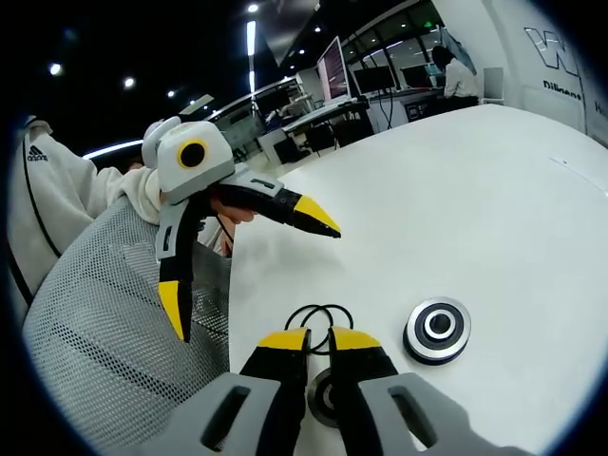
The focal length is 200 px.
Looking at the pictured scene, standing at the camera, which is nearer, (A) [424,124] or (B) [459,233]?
(B) [459,233]

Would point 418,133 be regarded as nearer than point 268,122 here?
Yes

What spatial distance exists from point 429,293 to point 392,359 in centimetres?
5.7

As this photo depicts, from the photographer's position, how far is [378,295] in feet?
0.481

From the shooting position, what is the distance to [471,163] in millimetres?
226

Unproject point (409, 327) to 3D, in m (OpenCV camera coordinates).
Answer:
(0.058, 0.056, 0.100)

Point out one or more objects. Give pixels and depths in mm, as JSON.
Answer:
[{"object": "metal wheel", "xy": [322, 397], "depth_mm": 85}]

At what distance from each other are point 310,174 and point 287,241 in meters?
0.227

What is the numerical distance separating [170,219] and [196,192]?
0.037 m

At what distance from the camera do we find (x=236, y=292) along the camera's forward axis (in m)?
0.218

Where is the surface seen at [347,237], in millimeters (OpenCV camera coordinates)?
(39, 5, 217)

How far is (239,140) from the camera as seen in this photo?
3742mm

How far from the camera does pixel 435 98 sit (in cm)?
124.2

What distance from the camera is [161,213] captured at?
160 millimetres

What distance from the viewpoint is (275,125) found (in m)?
2.919

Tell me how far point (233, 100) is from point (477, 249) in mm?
4745

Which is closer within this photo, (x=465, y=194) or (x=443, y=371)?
(x=443, y=371)

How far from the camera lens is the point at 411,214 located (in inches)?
7.96
